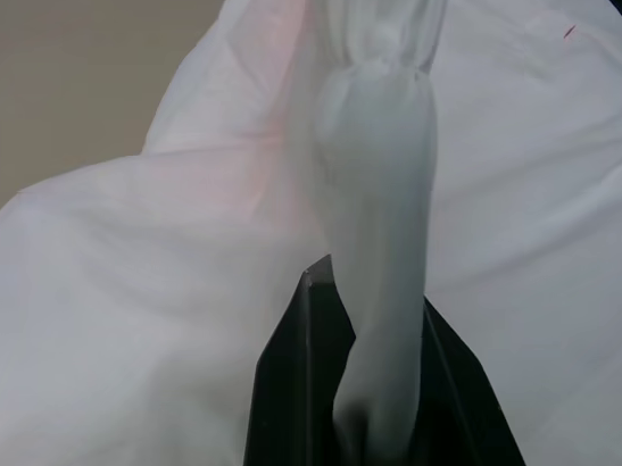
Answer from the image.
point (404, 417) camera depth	2.4 inches
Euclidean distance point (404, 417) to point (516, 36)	9.0 inches
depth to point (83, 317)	5.3 inches
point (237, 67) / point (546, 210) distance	5.8 inches
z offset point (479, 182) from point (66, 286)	2.6 inches
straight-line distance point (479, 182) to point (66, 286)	6.7 inches
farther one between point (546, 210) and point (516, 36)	Point (516, 36)
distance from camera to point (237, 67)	7.5 inches
